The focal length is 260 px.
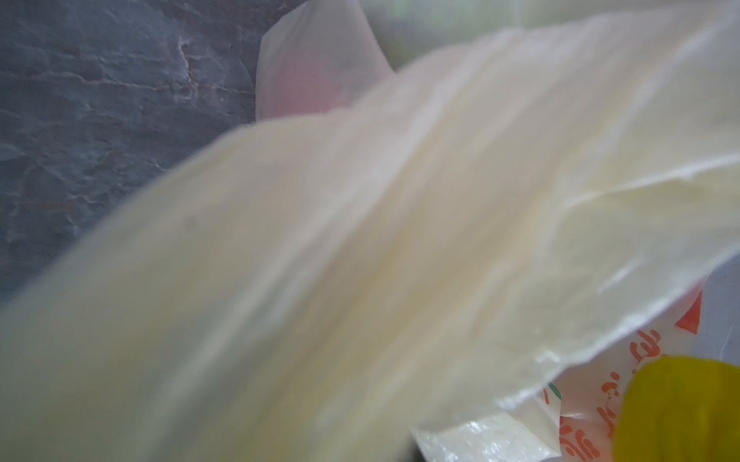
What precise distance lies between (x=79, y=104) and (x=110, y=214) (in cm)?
3.4

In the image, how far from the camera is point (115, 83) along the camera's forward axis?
9.0 centimetres

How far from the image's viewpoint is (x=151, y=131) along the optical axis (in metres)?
0.095

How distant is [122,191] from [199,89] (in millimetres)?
45

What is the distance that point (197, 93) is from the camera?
0.102 m

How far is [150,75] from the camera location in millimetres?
95

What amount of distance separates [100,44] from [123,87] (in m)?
0.014

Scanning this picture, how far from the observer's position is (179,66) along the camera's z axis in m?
0.099

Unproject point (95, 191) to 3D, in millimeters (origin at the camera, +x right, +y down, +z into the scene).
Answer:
(-92, -9, 87)

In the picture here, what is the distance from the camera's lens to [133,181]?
92 mm

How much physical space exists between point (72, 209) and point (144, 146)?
2.8cm

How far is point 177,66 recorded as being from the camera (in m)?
0.099

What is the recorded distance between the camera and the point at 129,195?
91 mm

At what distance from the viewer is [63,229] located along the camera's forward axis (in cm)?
8.3

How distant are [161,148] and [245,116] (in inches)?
1.31

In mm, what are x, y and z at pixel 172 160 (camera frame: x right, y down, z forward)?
(-75, -21, 98)

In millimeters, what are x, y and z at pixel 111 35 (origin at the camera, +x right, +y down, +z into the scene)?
(-89, -60, 89)
